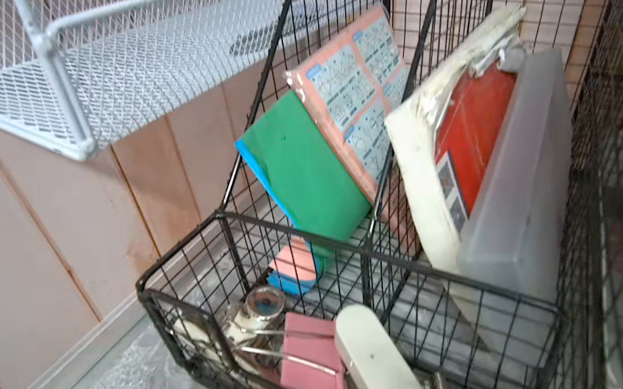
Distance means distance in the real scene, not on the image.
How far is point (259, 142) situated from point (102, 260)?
18.8 centimetres

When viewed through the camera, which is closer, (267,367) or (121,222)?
(267,367)

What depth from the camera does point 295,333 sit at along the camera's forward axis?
207 mm

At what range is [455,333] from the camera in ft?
0.710

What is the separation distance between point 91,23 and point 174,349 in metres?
0.148

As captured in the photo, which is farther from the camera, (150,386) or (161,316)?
(150,386)

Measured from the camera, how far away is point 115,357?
0.247m

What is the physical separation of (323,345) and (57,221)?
0.211 metres

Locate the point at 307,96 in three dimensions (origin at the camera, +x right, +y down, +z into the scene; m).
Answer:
(-0.001, -0.056, 0.241)

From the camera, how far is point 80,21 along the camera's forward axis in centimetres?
14.5

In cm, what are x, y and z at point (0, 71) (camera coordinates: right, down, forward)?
(-16.6, -6.2, 23.4)

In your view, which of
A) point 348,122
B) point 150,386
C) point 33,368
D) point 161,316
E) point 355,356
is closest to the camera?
point 355,356

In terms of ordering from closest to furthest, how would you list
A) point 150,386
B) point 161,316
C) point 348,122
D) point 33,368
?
point 161,316 < point 150,386 < point 348,122 < point 33,368

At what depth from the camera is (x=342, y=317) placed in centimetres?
18.8

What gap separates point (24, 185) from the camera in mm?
269

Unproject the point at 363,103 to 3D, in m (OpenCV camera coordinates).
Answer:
(0.039, -0.061, 0.279)

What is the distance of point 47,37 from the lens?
0.451ft

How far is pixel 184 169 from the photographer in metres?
0.371

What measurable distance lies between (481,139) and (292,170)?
110mm

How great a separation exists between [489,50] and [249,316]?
199mm

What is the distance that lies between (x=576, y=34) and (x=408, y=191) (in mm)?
276

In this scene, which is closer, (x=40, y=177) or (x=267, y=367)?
(x=267, y=367)

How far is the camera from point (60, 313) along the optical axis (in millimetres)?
302
